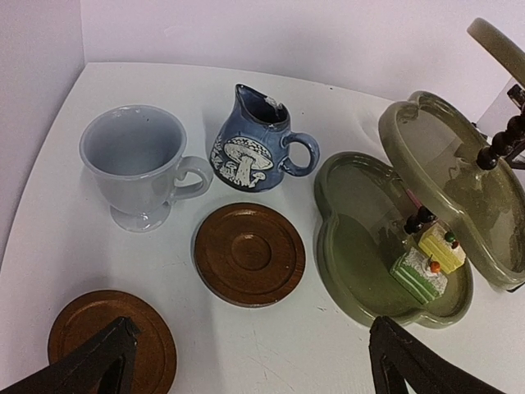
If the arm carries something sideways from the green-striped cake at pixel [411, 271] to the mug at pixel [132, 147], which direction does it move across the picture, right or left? left
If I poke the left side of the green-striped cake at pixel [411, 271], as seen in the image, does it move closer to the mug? no
